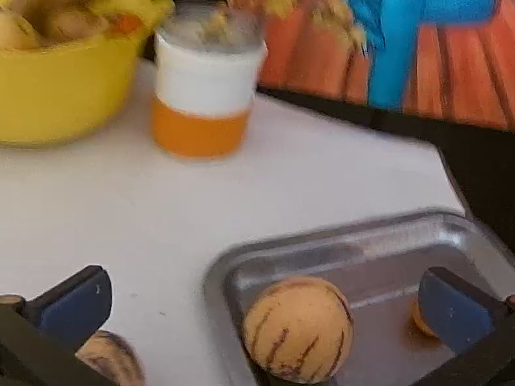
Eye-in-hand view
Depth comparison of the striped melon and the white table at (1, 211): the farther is the white table.
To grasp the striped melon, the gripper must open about 5 cm.
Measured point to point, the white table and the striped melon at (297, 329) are 20 cm apart.
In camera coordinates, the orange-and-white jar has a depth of 34 cm.
